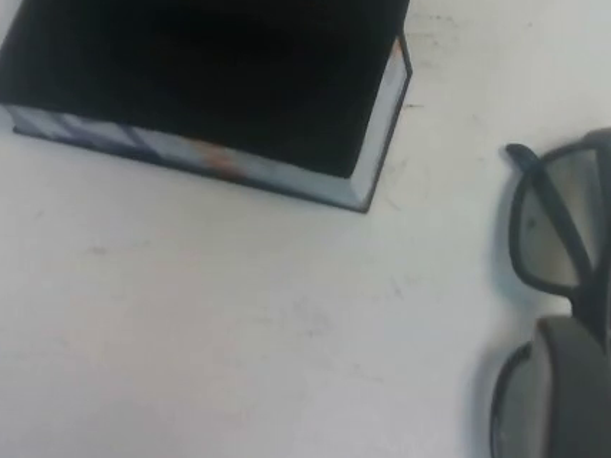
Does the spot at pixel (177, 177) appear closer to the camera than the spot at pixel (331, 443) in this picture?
No
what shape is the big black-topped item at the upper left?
it's a rectangular block with flat sides.
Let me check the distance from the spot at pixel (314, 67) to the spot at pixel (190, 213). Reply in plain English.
approx 8.9 centimetres
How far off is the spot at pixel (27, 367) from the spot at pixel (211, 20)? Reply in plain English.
16.3 centimetres or so.
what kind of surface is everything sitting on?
a plain whitish surface
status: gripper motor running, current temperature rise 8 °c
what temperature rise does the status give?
8 °c
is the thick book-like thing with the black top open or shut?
it's shut.
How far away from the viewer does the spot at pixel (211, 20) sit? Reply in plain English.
34.8 centimetres from the camera.
